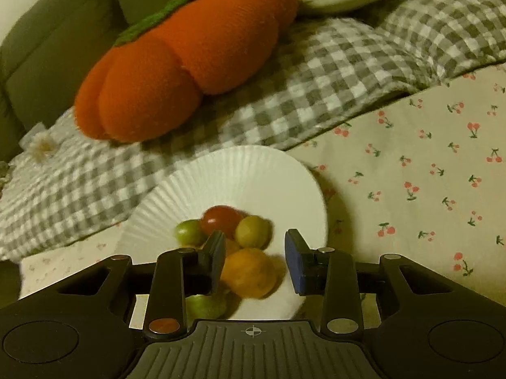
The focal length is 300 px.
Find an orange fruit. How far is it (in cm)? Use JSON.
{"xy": [248, 271], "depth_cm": 19.4}
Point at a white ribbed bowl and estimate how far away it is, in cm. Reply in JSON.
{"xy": [261, 181], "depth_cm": 27.6}
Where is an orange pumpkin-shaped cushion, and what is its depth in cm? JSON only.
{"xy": [223, 38], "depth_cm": 29.8}
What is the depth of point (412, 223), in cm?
20.9
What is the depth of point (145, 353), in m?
0.047
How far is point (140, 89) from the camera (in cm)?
30.7
